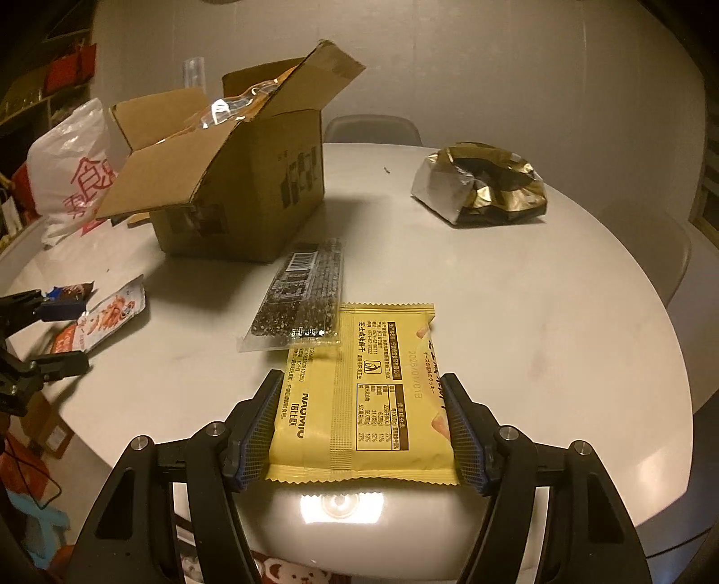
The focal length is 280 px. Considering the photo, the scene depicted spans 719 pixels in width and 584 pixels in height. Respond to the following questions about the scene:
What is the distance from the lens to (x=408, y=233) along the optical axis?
0.820 ft

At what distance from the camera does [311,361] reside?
11.6 centimetres

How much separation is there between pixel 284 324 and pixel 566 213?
46.3cm

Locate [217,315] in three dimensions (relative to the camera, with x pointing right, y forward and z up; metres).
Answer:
(-0.094, 0.168, -0.006)

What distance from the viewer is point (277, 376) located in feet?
0.353

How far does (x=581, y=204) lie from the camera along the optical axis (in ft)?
3.226

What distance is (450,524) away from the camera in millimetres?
80

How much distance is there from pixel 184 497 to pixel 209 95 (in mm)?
1523

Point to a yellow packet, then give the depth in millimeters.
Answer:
[360, 404], 100 millimeters

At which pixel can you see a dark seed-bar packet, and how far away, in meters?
(301, 301), 0.149 meters

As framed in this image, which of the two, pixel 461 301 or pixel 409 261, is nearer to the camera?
pixel 461 301

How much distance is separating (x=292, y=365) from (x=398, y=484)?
0.222ft

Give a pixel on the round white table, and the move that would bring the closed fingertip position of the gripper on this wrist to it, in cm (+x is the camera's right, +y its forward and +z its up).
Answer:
[539, 315], offset (12.9, 3.9, 3.0)

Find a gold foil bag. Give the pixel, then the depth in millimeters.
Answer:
(485, 189), 267 millimeters

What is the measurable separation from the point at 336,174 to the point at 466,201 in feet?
0.800

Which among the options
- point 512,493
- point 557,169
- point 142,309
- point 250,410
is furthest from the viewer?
point 557,169

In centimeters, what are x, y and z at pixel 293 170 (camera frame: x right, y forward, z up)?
(-5.6, 21.5, 11.8)

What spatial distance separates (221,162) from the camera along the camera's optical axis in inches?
6.15

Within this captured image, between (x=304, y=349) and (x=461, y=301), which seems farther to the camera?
(x=461, y=301)

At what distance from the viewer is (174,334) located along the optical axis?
154 mm

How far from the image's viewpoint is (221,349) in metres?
0.147

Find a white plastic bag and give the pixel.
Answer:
[72,171]
